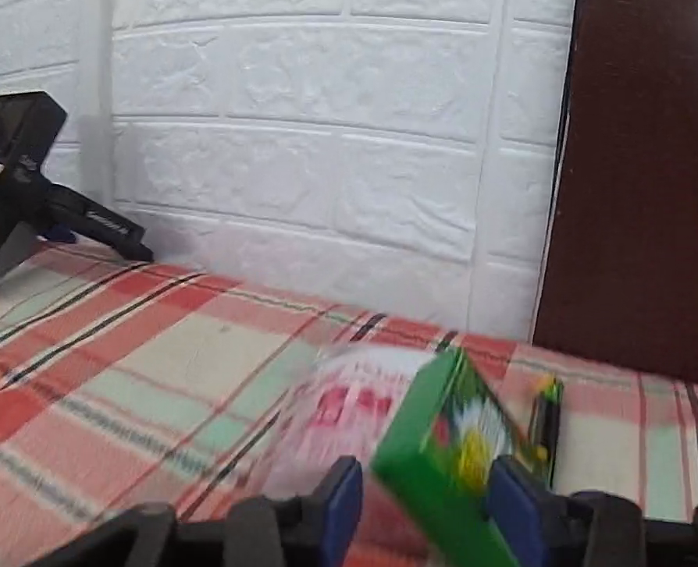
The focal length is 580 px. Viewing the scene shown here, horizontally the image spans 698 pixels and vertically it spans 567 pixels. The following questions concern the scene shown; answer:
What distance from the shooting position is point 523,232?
13.85 inches

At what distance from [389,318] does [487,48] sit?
0.596 ft

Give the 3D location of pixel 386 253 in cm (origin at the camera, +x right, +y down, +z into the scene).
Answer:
(2.5, -2.0, 39.6)

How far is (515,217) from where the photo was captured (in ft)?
1.150

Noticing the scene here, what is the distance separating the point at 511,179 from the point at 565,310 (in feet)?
0.285

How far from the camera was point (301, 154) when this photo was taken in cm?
39.9

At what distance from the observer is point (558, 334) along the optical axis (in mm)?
343

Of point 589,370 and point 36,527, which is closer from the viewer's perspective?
point 36,527

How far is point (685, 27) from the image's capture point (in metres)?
0.257

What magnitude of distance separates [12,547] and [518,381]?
25.9 centimetres

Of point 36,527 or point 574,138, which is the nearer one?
point 36,527

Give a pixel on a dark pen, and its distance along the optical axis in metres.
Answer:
(546, 413), 0.256 metres

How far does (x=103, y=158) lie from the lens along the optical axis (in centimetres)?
47.2

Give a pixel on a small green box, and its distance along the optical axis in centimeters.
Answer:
(446,461), 13.8 centimeters

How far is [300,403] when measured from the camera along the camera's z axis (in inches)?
9.53

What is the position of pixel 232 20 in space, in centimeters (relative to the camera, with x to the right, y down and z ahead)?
(-8.9, -19.0, 38.8)

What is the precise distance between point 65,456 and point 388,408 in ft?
0.481

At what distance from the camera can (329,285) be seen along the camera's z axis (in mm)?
423

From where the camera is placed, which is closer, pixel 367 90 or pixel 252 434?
pixel 252 434
